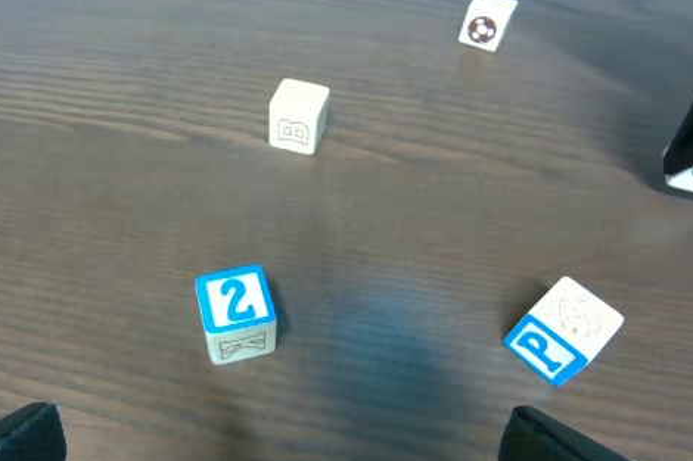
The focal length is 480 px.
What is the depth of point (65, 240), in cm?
25.8
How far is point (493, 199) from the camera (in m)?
0.28
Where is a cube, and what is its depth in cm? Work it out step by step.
Location: (566, 327)
Edge pixels: (532, 367), (596, 296)
Size in the image = sqrt((596 - 532)^2 + (367 - 296)^2) = 96 px
True size ≈ 4.1 cm
Distance from the camera = focal length * true size / size in the image = 480 * 4.1 / 96 = 20.5 cm
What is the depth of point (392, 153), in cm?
30.4
